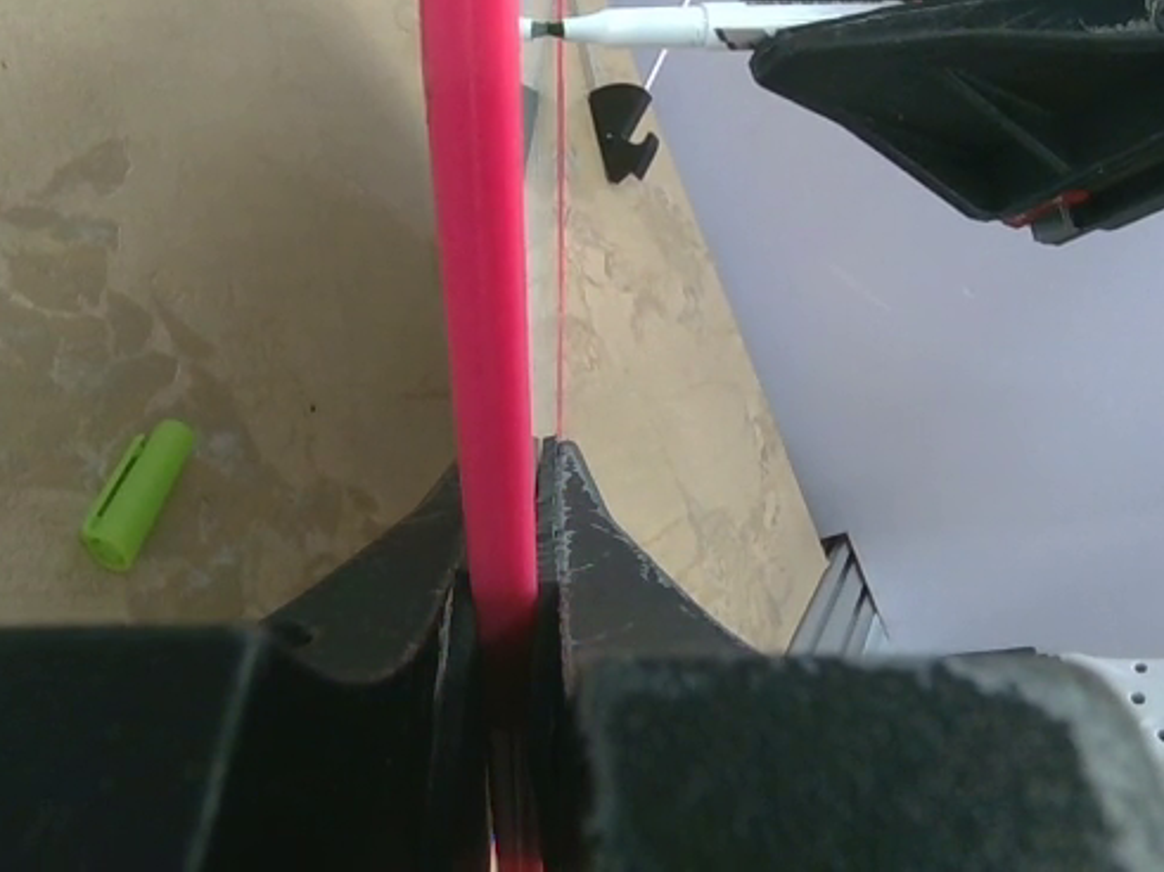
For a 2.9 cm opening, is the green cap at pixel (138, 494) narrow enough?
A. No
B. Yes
B
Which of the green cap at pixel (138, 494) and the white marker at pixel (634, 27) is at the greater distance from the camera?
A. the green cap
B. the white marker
A
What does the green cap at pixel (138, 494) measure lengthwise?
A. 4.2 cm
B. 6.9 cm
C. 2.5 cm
A
